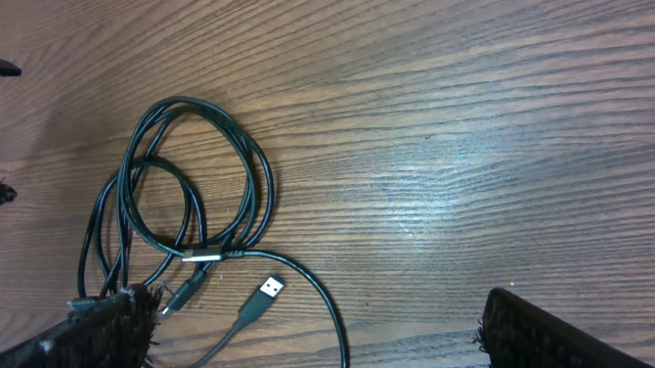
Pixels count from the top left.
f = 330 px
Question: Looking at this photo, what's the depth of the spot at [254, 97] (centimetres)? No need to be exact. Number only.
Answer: 26

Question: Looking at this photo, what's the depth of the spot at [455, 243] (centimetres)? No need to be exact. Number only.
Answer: 20

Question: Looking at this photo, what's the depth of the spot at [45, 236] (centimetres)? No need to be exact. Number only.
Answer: 33

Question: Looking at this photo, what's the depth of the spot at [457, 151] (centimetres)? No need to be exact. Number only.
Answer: 20

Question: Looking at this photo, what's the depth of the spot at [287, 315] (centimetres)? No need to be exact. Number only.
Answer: 23

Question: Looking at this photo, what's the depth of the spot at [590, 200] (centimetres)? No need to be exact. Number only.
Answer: 18

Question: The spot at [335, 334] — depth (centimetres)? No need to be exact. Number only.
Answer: 22

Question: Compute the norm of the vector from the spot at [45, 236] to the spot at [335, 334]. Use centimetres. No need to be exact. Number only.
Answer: 31

